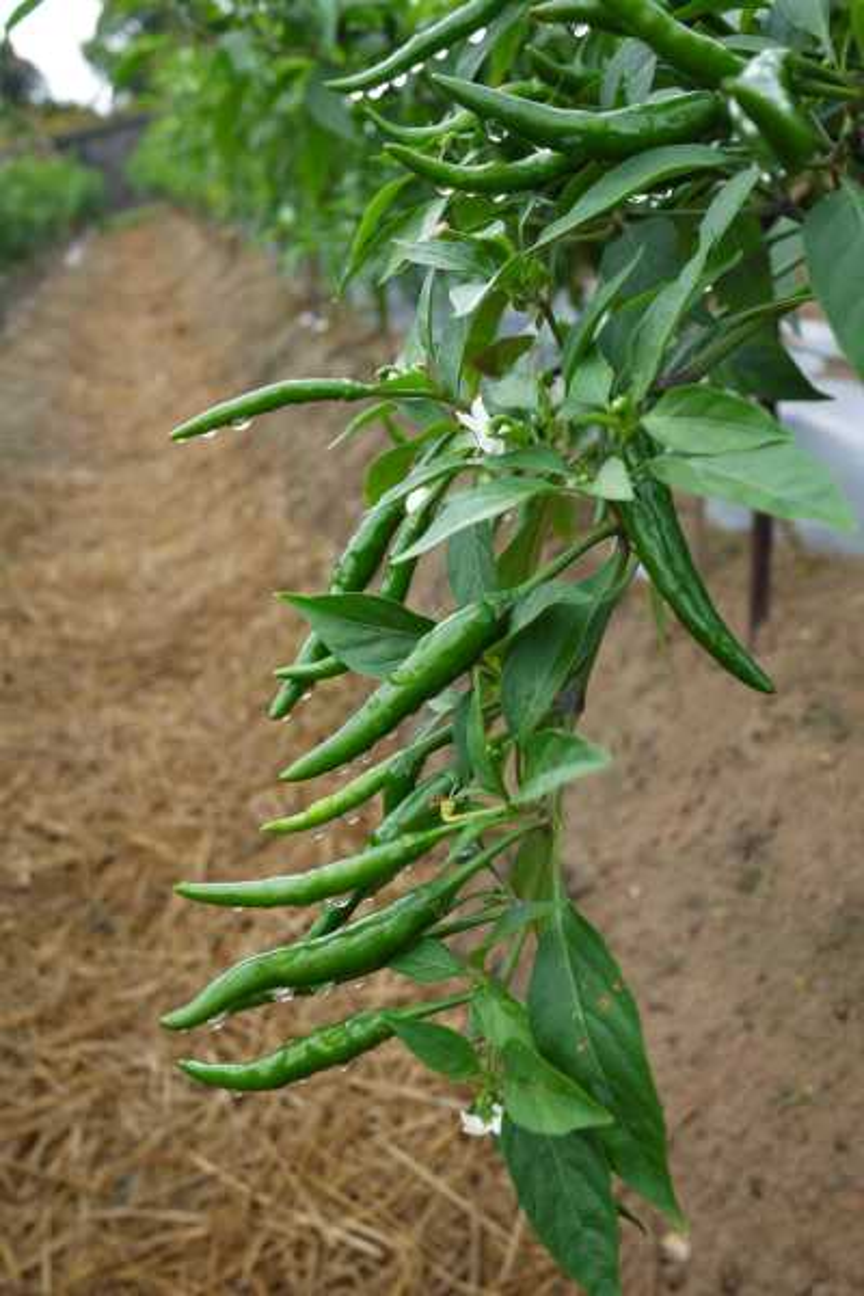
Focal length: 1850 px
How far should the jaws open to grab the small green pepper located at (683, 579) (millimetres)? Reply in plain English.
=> In reality, the small green pepper located at (683, 579) is 11 mm wide.
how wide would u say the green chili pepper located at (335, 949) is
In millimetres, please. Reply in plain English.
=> A gripper closing on the green chili pepper located at (335, 949) needs an opening of about 13 mm.
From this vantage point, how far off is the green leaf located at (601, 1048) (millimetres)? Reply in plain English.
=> The estimated depth of the green leaf located at (601, 1048) from the camera is 500 mm.
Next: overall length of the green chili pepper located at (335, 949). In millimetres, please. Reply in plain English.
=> End to end, the green chili pepper located at (335, 949) spans about 113 mm.
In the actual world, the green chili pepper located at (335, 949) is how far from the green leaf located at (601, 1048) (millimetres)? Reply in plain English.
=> A string stretched from the green chili pepper located at (335, 949) to the green leaf located at (601, 1048) would measure 77 mm.
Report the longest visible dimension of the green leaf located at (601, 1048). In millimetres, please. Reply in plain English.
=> Physically, the green leaf located at (601, 1048) is about 90 mm in length.
